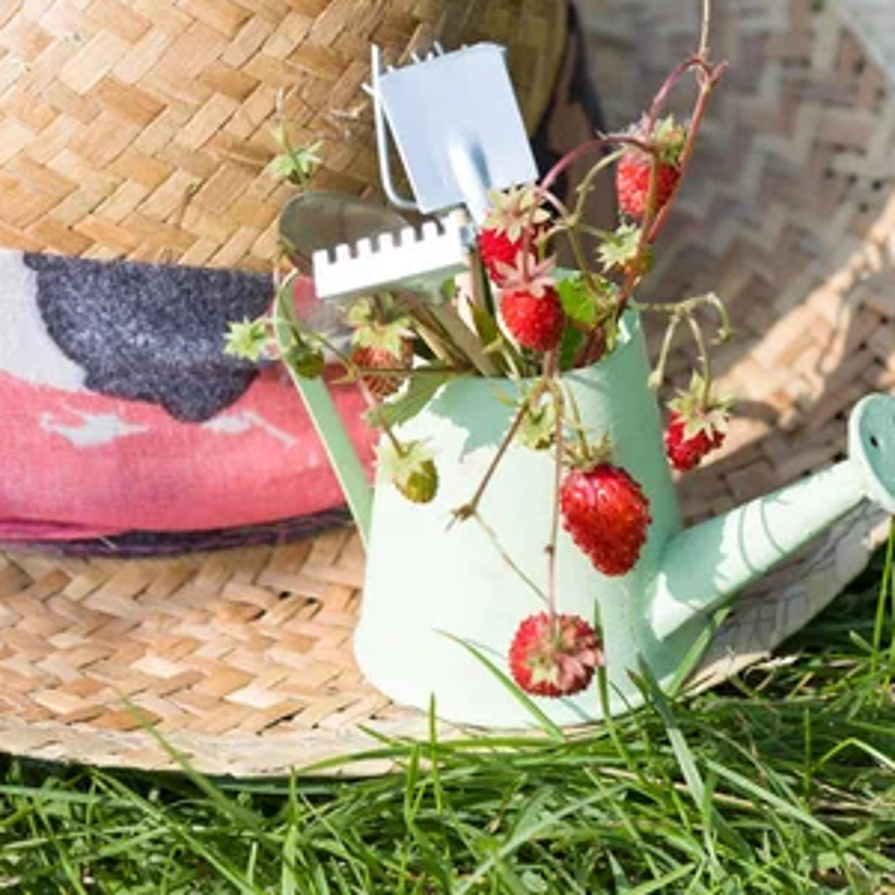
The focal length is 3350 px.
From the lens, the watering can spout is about 57.2 cm away.
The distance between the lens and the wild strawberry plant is 54.3 cm.
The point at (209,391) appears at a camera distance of 59.7 cm.
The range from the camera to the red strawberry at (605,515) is 54.9 cm.
